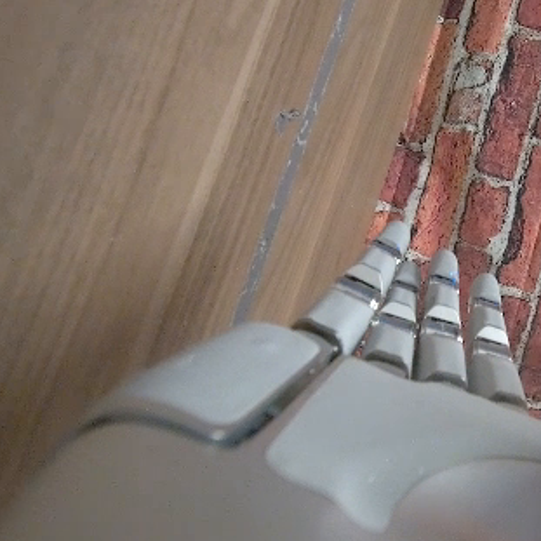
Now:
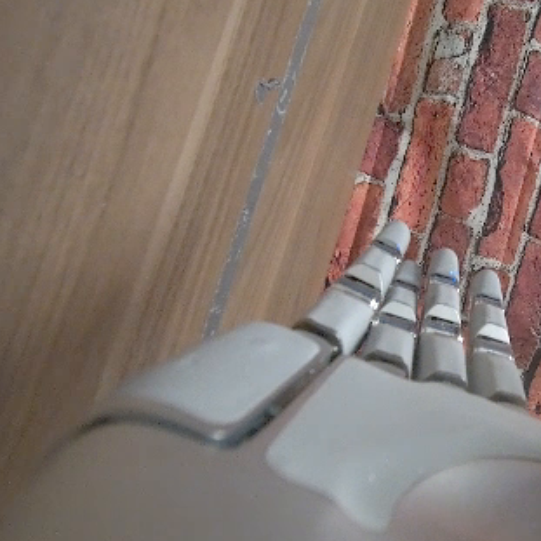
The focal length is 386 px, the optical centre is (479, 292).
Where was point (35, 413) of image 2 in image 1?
[29, 459]
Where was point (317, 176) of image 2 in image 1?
[337, 206]
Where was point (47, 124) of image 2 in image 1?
[54, 157]
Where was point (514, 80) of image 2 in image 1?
[534, 108]
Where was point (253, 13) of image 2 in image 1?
[274, 45]
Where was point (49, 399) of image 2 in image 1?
[46, 444]
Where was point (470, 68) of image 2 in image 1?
[491, 98]
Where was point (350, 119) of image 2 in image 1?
[371, 149]
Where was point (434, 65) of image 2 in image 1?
[454, 95]
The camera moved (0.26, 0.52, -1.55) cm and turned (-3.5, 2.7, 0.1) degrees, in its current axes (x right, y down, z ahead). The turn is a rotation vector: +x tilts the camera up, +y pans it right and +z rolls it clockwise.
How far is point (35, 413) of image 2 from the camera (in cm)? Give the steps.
Same point in image 1: (29, 459)
Lens distortion: small, but non-square pixels can throw off triangulation
Depth ≈ 16.5 cm
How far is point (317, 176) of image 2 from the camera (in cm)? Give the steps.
Same point in image 1: (337, 206)
Lens distortion: small, but non-square pixels can throw off triangulation
Depth ≈ 40.0 cm
